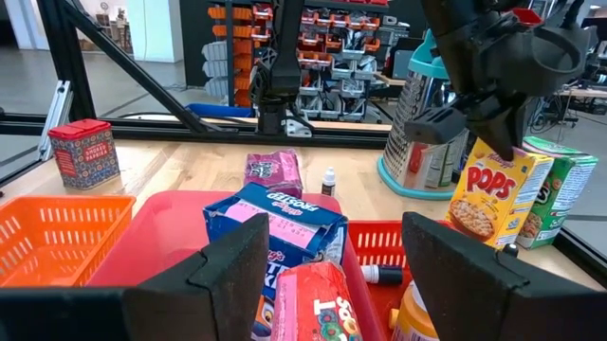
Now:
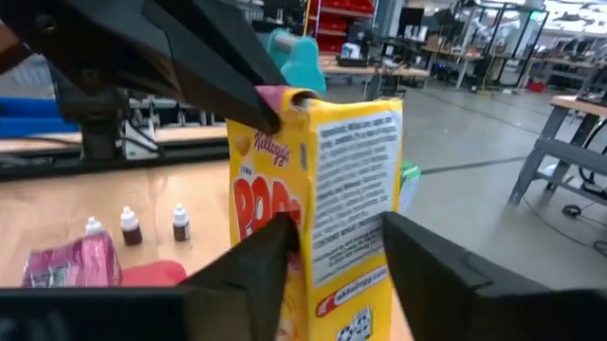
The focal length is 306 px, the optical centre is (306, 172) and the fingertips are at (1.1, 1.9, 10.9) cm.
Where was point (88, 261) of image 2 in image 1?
[284, 163]
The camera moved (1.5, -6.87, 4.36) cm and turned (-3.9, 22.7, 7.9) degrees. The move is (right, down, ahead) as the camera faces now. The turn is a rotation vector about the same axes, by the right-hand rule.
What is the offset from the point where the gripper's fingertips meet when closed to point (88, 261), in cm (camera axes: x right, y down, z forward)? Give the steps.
In image 1: (284, 163)
Lens distortion: small
Without the rotation = (284, 163) rotated by (3.9, -22.7, -7.9) degrees = (149, 152)
Parallax in y = 152 - 261 = -109 px
Pixels from centre = 152 - 172 = -20 px
Depth = (focal length · move down - pixels from centre · move ahead) / parallax = (306 · (-6.87) - (-20) · 4.36) / (-109) = (-2102.22 - (-87.2)) / (-109) = -2015.02 / (-109) = 18.5 cm
Right of the camera ≈ -13.4 cm
Down from the camera ≈ 5.5 cm
From the fingertips = (right, down, depth) - fingertips = (-13.4, 5.5, 18.5) - (1.1, 1.9, 10.9) = (-14.5, 3.6, 7.6) cm
Would the fingertips close on that exact spot? no
